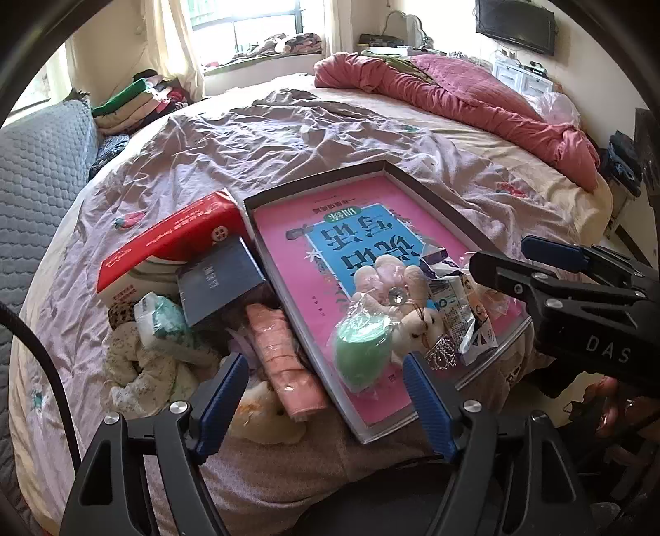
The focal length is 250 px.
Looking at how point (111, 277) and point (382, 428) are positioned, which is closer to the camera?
point (382, 428)

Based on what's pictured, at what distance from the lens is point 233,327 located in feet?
0.63

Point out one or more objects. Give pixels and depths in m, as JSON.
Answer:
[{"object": "dark blue box", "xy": [223, 280], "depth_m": 0.197}, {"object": "red box", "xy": [173, 243], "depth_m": 0.206}, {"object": "crumpled snack bag", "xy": [462, 305], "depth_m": 0.189}, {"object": "green wrapped sponge", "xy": [361, 348], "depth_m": 0.165}, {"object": "pink rolled cloth", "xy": [284, 359], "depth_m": 0.168}, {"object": "plush bunny", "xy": [417, 326], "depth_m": 0.181}]

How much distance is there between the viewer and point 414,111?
2.202 ft

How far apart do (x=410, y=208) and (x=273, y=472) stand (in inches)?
13.32

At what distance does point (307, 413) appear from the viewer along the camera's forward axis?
5.96 inches

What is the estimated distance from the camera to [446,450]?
6.2cm

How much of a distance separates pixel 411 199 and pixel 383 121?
0.42 m

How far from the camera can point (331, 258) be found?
0.27 m

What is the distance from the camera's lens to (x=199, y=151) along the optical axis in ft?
1.62

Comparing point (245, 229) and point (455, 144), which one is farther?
point (455, 144)

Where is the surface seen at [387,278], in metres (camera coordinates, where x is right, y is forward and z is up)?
(0.051, 0.215, 0.009)

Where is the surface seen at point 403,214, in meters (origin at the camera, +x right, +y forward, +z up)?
(0.100, 0.314, 0.098)

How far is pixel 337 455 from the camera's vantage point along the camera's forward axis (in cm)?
15.8

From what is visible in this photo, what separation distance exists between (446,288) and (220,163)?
0.51m

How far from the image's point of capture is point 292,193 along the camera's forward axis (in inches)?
13.03

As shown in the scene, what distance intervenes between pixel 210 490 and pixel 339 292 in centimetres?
21.9

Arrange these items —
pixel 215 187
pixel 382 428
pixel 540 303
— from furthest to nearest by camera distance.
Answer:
pixel 215 187, pixel 382 428, pixel 540 303
